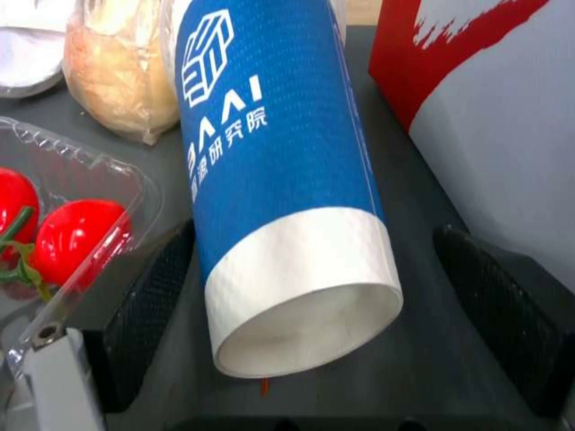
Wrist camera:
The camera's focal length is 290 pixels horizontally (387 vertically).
<question>Pixel column 373, row 354 or pixel column 320, row 269: which one is farther away from the camera?</question>
<answer>pixel column 373, row 354</answer>
<question>What is the distance between the camera and pixel column 204, row 382 in m?</question>
<answer>0.106</answer>
<question>Using depth, how far is pixel column 373, row 354 from pixel column 173, row 397 in m?</question>
<answer>0.076</answer>
<question>Distance of pixel column 173, row 397 from the lens in m?</question>
<answer>0.103</answer>
<question>What's the distance from my viewpoint to pixel column 143, row 235 in m?</question>
<answer>0.132</answer>
<question>Checking: how far is pixel column 320, row 269 from pixel column 166, row 151 in m?</question>
<answer>0.143</answer>
